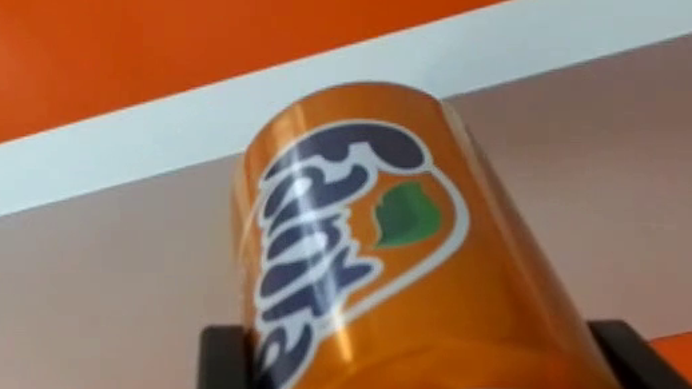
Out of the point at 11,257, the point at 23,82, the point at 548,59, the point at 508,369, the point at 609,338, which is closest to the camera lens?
the point at 508,369

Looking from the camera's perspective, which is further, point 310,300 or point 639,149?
point 639,149

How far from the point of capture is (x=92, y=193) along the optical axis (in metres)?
0.266

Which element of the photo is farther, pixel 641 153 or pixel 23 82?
pixel 23 82

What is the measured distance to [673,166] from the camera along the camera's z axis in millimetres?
301

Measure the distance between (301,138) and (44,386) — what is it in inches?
8.79

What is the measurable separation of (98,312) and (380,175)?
0.179m

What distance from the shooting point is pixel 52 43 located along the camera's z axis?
620mm

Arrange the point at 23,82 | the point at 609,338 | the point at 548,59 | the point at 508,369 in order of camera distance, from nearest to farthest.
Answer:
the point at 508,369 → the point at 609,338 → the point at 548,59 → the point at 23,82

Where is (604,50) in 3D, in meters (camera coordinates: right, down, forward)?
(0.063, -0.035, 0.254)

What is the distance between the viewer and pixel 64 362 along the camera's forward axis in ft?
1.146

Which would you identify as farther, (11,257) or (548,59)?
(11,257)

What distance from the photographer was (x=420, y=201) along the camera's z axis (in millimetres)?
164

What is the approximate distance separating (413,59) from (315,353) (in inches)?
5.38

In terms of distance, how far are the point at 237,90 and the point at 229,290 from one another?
0.260 feet

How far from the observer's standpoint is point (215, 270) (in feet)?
1.020

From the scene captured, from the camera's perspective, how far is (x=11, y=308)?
12.21 inches

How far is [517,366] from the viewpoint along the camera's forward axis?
134 millimetres

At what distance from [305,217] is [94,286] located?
0.160 m

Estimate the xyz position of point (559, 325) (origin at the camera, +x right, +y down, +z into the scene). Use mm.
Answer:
(31, 19, 147)

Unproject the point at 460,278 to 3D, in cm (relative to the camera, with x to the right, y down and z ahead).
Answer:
(1.7, 1.3, 14.8)

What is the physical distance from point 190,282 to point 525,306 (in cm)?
18.6

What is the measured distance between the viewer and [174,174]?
0.871ft
